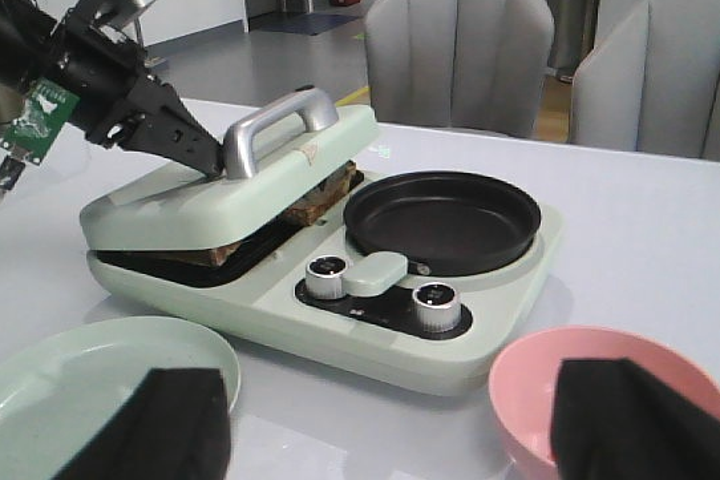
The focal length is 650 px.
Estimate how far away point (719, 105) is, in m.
1.208
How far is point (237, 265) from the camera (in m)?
0.512
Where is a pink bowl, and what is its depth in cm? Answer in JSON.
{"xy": [525, 370], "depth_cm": 41.7}
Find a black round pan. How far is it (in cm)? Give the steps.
Location: (460, 224)
Endpoints: (346, 224), (538, 224)
Apparent size = 538 - 346 = 192 px
Actual size ≈ 15.5 cm
Depth = focal length × actual size / apparent size = 650 × 15.5 / 192 = 52.5 cm
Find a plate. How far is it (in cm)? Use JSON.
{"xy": [40, 406], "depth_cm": 45.9}
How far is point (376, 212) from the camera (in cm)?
58.7
